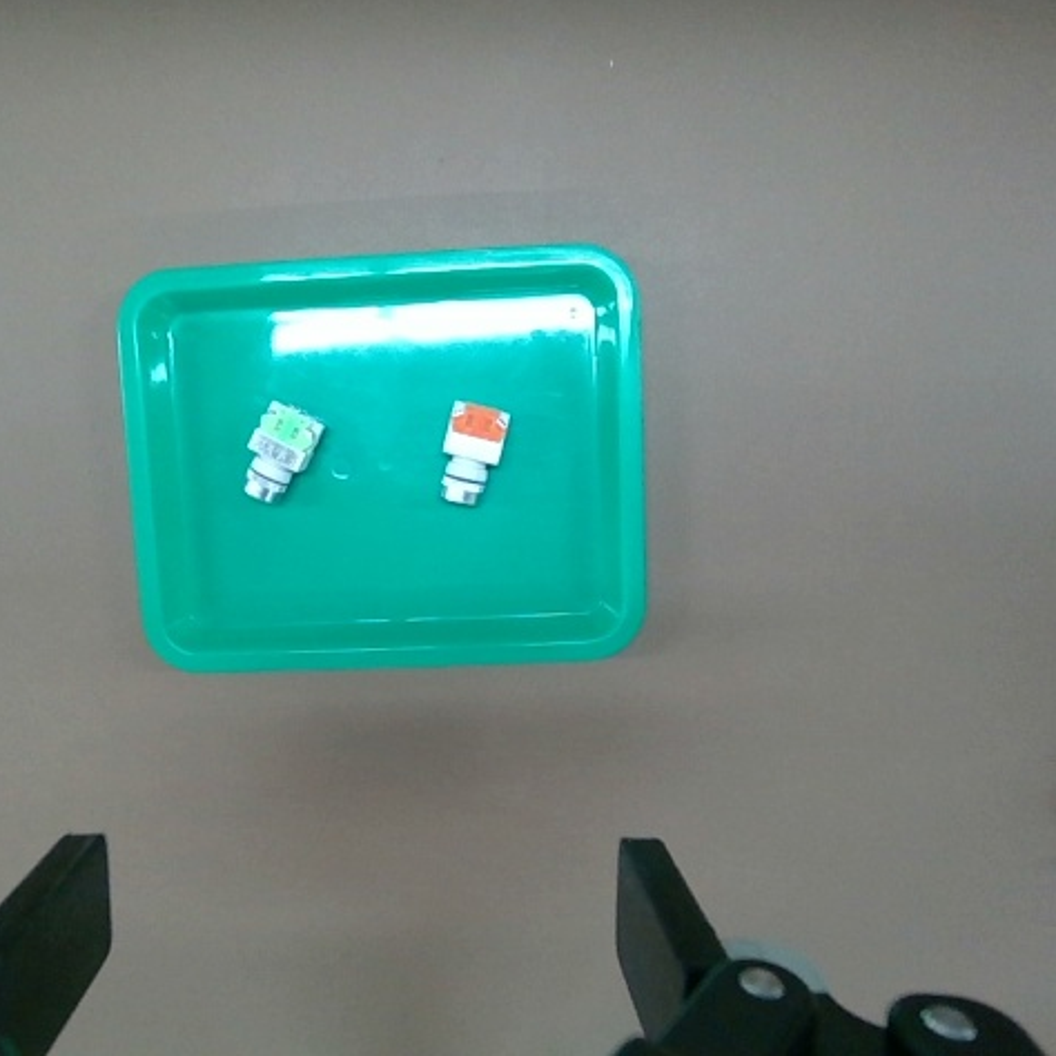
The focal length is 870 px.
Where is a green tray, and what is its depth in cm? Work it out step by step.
Position in the image: (357, 571)
Edges: (132, 475), (641, 448)
Size in pixels = sqrt((641 - 132)^2 + (475 - 448)^2) = 510 px
True size: about 32.9 cm
Depth = focal length * true size / size in pixels = 870 * 32.9 / 510 = 56.1 cm
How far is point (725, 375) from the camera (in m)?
0.562
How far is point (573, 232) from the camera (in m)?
0.557
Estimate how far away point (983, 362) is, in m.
0.551
